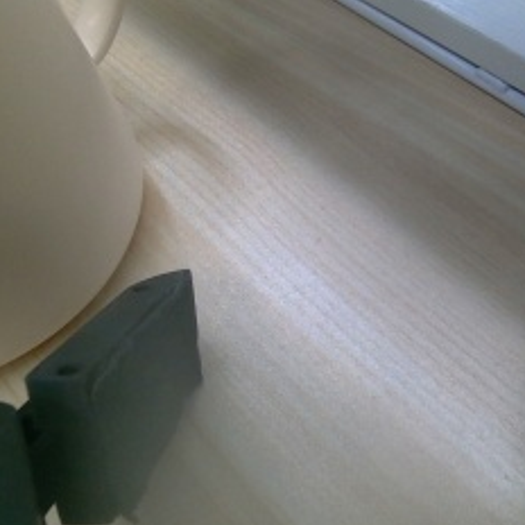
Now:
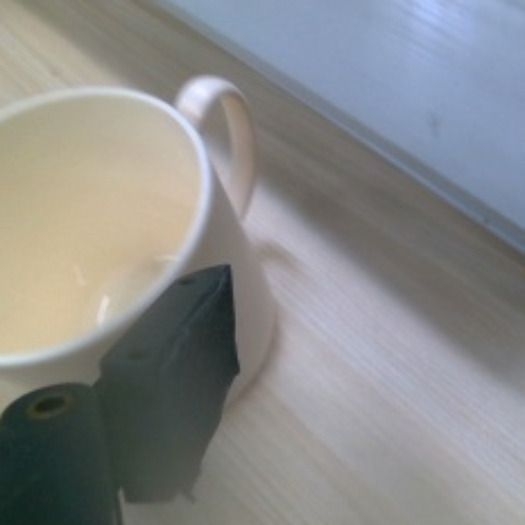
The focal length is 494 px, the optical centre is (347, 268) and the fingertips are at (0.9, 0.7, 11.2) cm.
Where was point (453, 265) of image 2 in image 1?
[451, 151]
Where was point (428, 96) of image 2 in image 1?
out of view
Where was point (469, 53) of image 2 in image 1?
out of view
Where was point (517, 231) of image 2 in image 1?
out of view
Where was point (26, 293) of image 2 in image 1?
out of view
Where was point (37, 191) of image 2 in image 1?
out of view
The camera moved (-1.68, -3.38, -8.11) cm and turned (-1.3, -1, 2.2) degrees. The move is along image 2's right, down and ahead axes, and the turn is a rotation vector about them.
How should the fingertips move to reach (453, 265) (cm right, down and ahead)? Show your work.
In image 1: (451, 151)
Lens distortion: small
Corrected for the turn = (451, 151) rotated by (1.3, 1, -2.2) degrees = (456, 135)
Parallax in y = 135 − 265 = -130 px
Pixels from centre = 135 − 268 = -133 px
Depth = (focal length × move down − pixels from centre × move ahead) ÷ parallax = (494 × (-3.38) − (-133) × (-8.11)) ÷ (-130) = (-1669.72 − 1078.63) ÷ (-130) = -2748.35 ÷ (-130) = 21.1 cm
Right of the camera = (x − centre x) × depth ÷ focal length = (453 − 347) × 21.1 ÷ 494 = 4.5 cm
Down from the camera = (y − centre y) × depth ÷ focal length = (265 − 268) × 21.1 ÷ 494 = -0.1 cm
From the fingertips = (right, down, depth) − fingertips = (4.5, -0.1, 21.1) − (0.9, 0.7, 11.2) = (3.6, -0.8, 9.9) cm
Between the fingers? no
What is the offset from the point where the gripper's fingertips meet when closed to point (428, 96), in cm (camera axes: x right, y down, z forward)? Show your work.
In image 1: out of view, so can't triangulate
Depth by eye ≈ 23.5 cm
Right of the camera = (x − centre x) × depth ÷ focal length = (428 − 347) × 23.5 ÷ 494 = 3.9 cm
Down from the camera = (y − centre y) × depth ÷ focal length = (96 − 268) × 23.5 ÷ 494 = -8.2 cm
From the fingertips = (right, down, depth) − fingertips = (3.9, -8.2, 23.5) − (0.9, 0.7, 11.2) = (3.0, -8.9, 12.3) cm
Between the fingers? no
